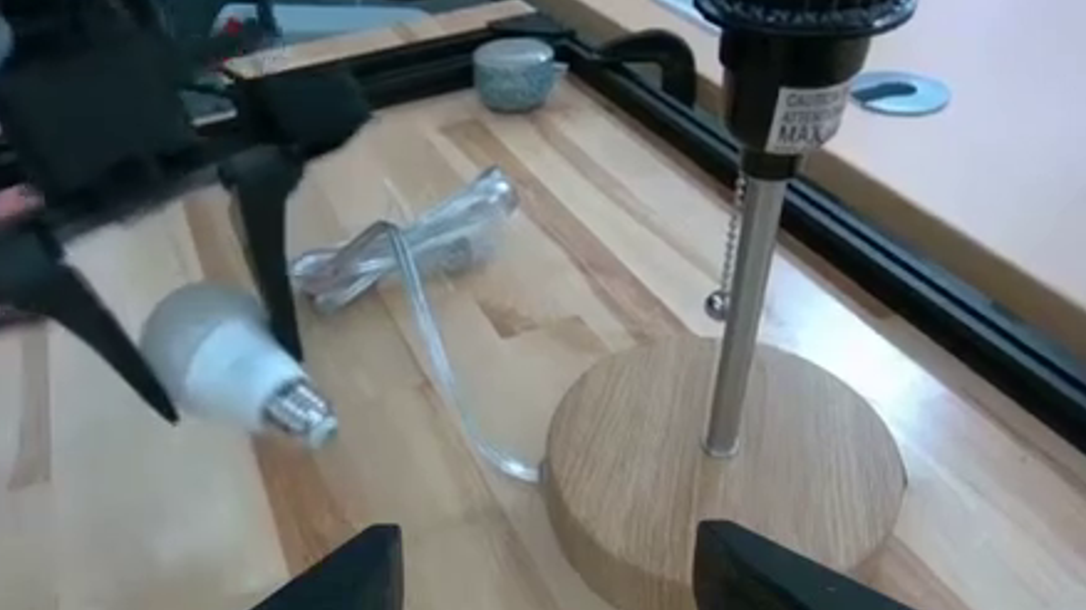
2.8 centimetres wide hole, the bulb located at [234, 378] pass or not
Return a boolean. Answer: False
